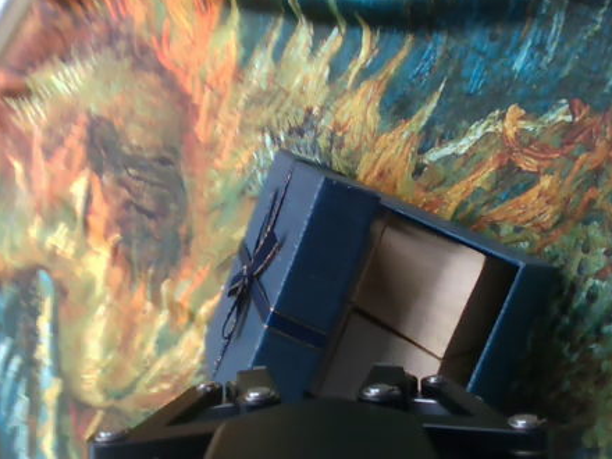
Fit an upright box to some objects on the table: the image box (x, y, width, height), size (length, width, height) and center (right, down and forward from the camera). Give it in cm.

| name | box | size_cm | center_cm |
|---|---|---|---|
| dark blue gift box | [206, 152, 350, 254] | [18.2, 13.7, 12.3] | [2.3, 4.2, 35.7] |

